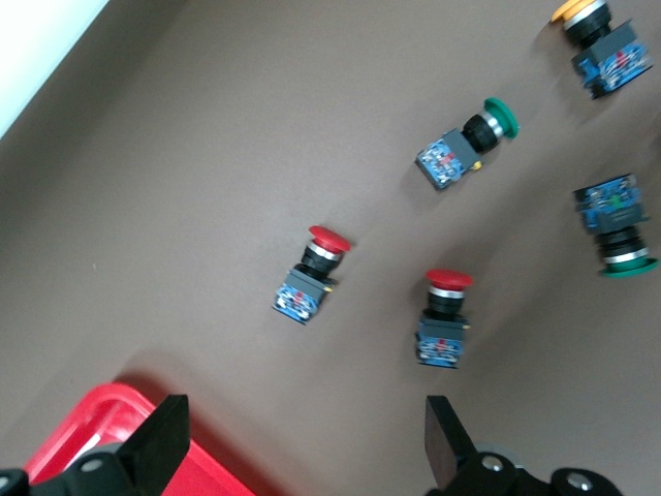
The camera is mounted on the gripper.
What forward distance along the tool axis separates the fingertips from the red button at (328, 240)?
Approximately 16.3 cm

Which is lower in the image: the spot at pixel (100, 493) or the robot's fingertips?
The spot at pixel (100, 493)

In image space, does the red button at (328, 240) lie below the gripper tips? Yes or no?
No

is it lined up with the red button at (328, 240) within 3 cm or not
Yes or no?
No

